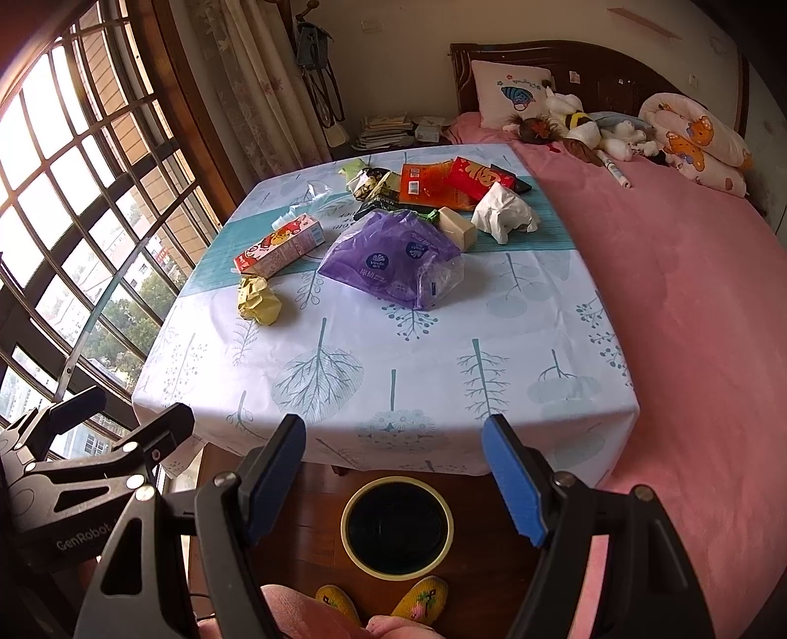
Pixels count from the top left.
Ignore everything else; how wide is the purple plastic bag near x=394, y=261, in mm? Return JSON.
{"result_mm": 105}

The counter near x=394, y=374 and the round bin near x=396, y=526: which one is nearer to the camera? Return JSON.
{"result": "counter"}

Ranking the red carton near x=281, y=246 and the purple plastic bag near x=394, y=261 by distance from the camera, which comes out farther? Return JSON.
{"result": "red carton"}

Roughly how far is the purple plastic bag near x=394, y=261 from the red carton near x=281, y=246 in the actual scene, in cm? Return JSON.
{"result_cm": 18.3}

